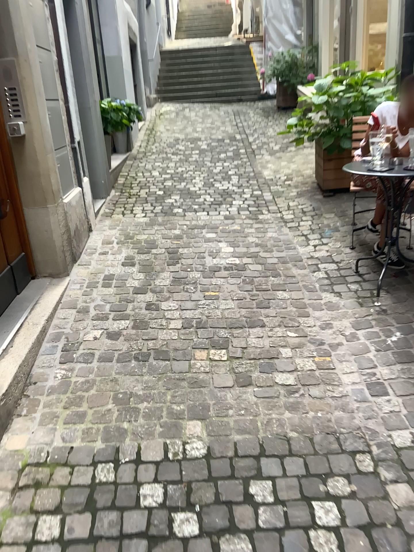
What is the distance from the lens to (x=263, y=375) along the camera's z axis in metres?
2.19

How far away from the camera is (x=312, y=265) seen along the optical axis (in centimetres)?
322

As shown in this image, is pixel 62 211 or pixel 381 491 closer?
pixel 381 491

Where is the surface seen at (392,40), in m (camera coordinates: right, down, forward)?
(1.68, -2.06, 4.16)

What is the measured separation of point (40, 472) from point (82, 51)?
393 centimetres

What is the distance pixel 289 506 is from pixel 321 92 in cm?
337

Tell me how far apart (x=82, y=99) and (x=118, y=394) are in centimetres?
311

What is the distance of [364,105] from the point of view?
387 centimetres

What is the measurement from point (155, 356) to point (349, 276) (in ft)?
4.76

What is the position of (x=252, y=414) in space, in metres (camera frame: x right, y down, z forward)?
(0.20, 0.61, 1.96)

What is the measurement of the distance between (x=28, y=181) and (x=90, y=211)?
1.20m

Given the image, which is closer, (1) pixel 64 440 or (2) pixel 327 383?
(1) pixel 64 440

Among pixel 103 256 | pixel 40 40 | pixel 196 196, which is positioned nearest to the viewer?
pixel 40 40

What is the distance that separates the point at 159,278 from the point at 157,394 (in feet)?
3.68

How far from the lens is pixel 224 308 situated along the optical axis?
107 inches

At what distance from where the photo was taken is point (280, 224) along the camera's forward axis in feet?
12.9

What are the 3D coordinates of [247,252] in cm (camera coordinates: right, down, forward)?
(31, -13, 344)

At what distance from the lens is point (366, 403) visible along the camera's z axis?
78.8 inches

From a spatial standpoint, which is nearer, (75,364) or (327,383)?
(327,383)

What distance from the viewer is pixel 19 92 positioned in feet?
9.01

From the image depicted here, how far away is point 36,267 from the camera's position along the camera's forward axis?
2.97m

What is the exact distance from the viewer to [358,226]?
3695 mm

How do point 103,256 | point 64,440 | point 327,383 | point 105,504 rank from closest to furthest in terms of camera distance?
point 105,504 < point 64,440 < point 327,383 < point 103,256
